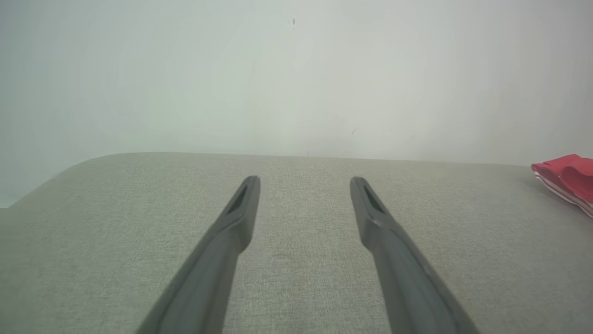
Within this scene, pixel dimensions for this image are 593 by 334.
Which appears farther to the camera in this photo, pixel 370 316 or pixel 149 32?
pixel 149 32

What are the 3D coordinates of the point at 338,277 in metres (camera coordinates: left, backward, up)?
(-0.038, -0.210, -0.096)

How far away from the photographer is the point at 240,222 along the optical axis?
0.263 feet

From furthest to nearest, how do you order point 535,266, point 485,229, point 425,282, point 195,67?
point 195,67 > point 485,229 > point 535,266 > point 425,282

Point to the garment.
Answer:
(567, 176)

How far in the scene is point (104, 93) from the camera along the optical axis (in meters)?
0.511

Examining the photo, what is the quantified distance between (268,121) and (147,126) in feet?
1.015

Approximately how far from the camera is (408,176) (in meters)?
0.399

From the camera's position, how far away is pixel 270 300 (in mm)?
188

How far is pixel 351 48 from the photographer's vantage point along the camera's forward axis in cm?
52.5

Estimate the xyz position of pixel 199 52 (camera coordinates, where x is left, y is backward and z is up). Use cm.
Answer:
(22.4, -49.6, 28.0)

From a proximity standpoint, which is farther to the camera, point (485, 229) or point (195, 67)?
point (195, 67)

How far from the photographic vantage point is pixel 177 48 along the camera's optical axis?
1.596 ft

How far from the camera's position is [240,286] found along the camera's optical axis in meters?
0.196

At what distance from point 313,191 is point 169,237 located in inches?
7.41

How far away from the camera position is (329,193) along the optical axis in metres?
0.325

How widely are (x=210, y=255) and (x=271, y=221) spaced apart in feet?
0.656

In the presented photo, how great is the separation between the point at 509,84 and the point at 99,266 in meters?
0.950
